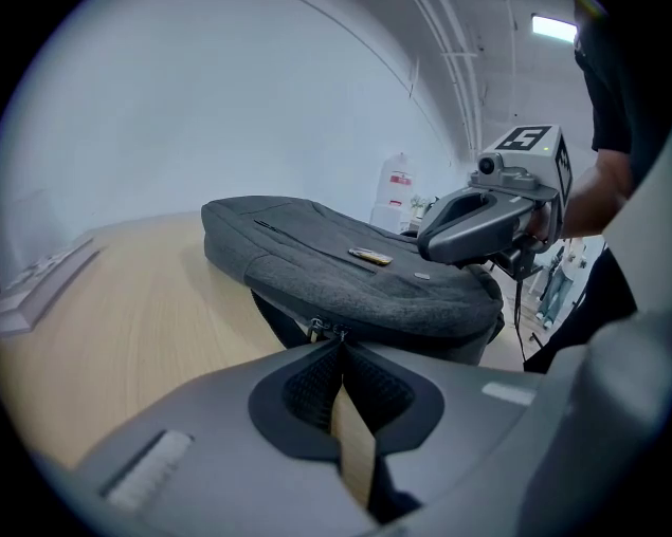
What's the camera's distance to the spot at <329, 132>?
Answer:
It's roughly 0.797 m from the lens.
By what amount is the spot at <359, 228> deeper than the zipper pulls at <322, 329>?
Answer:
0.244 m behind.
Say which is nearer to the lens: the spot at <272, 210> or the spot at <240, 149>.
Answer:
The spot at <272, 210> is closest.
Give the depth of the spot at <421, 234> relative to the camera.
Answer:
0.123 m.
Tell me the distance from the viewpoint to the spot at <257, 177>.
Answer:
Approximately 0.671 m.
